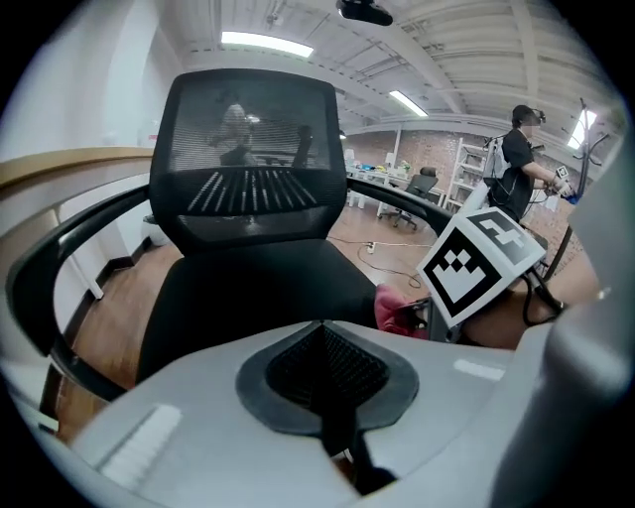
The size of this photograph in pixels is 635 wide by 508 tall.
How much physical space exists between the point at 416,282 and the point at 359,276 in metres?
0.981

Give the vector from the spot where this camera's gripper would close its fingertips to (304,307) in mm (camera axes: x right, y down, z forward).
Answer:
(-36, 57, 168)

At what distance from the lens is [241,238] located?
1.295 feet

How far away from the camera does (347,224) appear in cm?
200.3

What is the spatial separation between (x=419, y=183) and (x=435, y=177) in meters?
0.312

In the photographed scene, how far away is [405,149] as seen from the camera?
3.721m

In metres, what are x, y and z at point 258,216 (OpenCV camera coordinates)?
(-0.157, -0.088, 0.372)

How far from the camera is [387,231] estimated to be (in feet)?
6.424

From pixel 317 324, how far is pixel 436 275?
0.344ft

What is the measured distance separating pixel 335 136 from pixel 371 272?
3.217ft

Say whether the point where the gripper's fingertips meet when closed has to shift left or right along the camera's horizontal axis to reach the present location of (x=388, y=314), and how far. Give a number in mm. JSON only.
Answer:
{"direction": "right", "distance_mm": 108}

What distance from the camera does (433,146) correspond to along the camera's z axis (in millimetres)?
3022

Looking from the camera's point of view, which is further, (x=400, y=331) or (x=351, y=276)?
(x=351, y=276)

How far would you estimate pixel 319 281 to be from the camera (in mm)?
342

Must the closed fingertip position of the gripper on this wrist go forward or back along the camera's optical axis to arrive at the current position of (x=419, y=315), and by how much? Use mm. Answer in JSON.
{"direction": "forward", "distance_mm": 34}

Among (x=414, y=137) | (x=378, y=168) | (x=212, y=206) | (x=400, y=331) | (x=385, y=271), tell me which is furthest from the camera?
(x=414, y=137)

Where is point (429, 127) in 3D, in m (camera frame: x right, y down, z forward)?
(3.090, -3.433, 2.894)

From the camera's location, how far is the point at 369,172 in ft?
8.428

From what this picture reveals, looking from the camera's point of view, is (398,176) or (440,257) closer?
(440,257)

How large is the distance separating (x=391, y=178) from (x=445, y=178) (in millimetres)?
2252

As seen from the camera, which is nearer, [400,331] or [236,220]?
[400,331]

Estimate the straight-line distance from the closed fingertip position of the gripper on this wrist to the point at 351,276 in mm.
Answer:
267

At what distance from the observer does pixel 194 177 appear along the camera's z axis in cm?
25.8

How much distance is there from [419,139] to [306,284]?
5316 mm

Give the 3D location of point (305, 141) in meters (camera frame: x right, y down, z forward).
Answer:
(-0.035, -0.285, 0.341)

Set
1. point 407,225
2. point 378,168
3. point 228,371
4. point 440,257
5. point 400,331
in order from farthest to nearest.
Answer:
point 378,168, point 407,225, point 400,331, point 440,257, point 228,371

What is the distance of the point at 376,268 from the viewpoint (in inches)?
46.56
